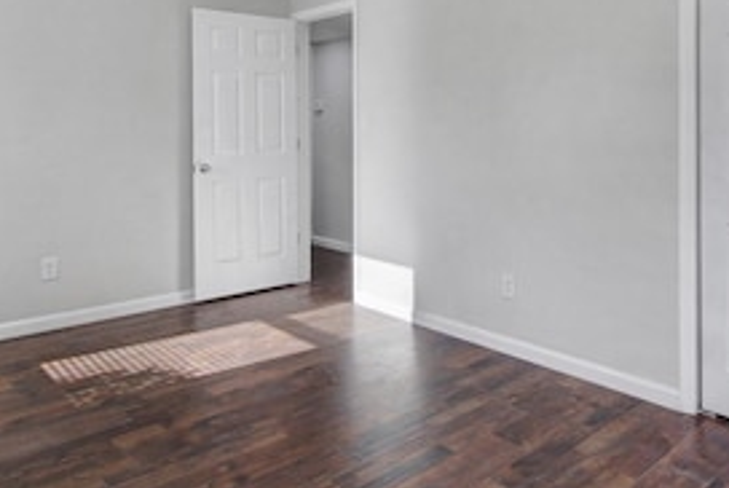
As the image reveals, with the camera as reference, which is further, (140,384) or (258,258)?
(258,258)

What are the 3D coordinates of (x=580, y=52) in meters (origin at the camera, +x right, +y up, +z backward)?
(1.10, 0.97, -2.94)

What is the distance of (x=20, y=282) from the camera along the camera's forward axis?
440 cm

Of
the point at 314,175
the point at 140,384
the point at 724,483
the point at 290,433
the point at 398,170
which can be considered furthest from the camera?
the point at 314,175

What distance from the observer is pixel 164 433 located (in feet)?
9.86

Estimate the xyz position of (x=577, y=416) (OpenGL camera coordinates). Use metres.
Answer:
(0.96, -0.73, -2.83)

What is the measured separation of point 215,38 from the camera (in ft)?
15.5

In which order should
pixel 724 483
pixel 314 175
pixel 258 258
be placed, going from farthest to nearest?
1. pixel 314 175
2. pixel 258 258
3. pixel 724 483

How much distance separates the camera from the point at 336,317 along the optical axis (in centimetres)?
446

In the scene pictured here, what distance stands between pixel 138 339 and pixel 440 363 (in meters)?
1.88

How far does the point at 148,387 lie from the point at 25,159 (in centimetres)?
178

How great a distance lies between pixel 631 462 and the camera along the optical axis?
2.44m

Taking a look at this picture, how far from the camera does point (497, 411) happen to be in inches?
116

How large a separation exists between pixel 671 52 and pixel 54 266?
3.90 m

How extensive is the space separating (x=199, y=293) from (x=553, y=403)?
2.88 meters

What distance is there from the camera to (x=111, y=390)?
11.5ft

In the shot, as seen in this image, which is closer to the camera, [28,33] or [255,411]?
[255,411]

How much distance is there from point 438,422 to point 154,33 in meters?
3.32

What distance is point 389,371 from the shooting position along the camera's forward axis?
11.4 feet

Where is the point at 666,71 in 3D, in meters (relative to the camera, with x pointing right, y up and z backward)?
(1.37, 0.78, -2.58)

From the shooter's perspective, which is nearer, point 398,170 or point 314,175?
point 398,170

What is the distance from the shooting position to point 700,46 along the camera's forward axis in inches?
96.2

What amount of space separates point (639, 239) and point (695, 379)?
2.10 ft
